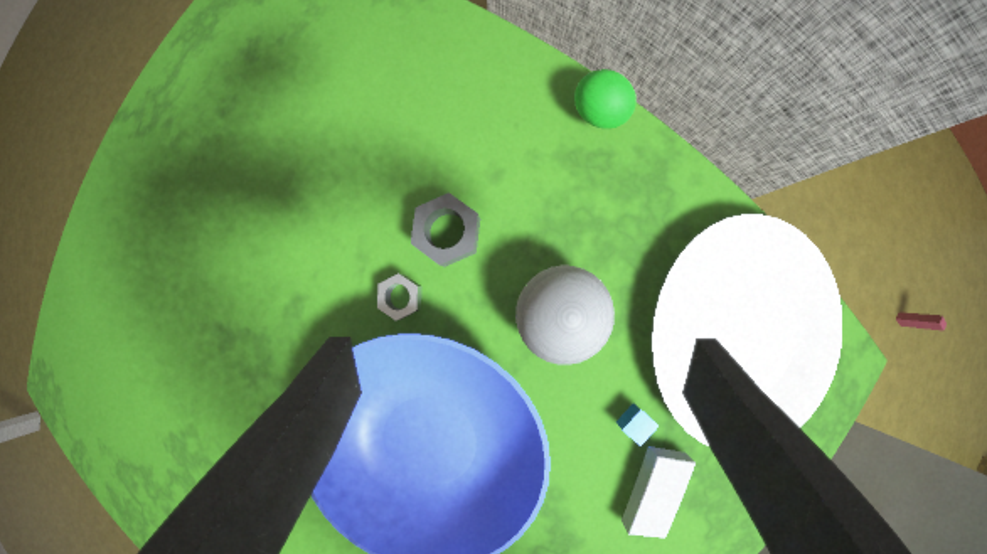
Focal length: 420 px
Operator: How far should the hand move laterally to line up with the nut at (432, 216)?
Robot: Left 52 millimeters
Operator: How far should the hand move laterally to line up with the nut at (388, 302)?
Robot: Left 81 millimeters
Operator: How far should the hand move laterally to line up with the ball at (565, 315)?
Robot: Right 24 millimeters
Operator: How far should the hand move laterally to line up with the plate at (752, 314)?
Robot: Right 168 millimeters
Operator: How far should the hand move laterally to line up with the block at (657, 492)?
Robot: Right 98 millimeters
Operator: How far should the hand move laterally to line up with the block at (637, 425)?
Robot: Right 79 millimeters
